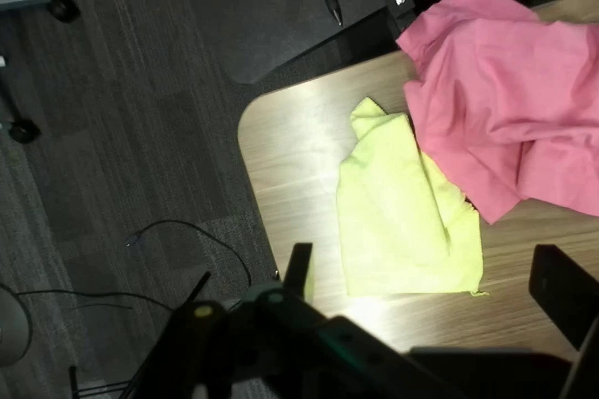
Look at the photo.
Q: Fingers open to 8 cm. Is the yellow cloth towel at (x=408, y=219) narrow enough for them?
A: No.
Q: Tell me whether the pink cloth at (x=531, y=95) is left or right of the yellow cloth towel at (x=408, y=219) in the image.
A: Right.
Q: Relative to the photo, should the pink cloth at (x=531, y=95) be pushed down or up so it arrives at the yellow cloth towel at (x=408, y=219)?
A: Down.
